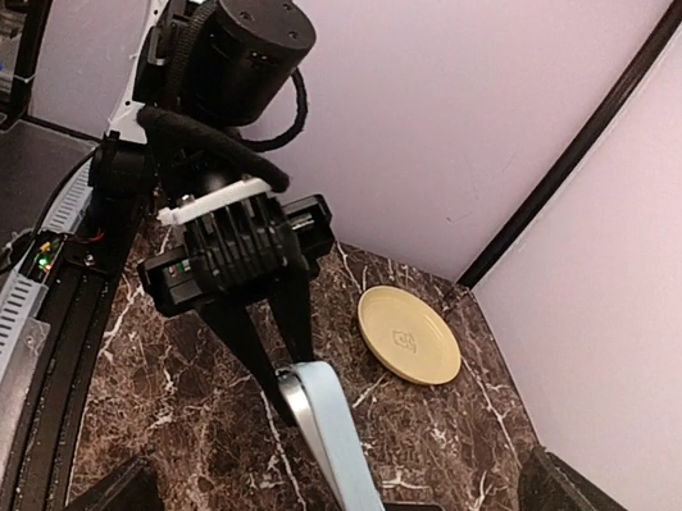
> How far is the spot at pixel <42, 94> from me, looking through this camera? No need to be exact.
~601 mm
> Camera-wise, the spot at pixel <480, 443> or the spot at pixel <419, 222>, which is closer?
the spot at pixel <480, 443>
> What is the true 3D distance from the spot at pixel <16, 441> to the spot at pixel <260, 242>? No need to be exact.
~348 mm
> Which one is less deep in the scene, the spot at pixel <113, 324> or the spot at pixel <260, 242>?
the spot at pixel <260, 242>
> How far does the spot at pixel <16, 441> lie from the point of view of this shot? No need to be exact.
~294 mm
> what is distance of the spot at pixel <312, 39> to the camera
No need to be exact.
~199 mm
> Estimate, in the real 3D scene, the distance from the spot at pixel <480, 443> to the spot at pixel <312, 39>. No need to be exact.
~610 mm
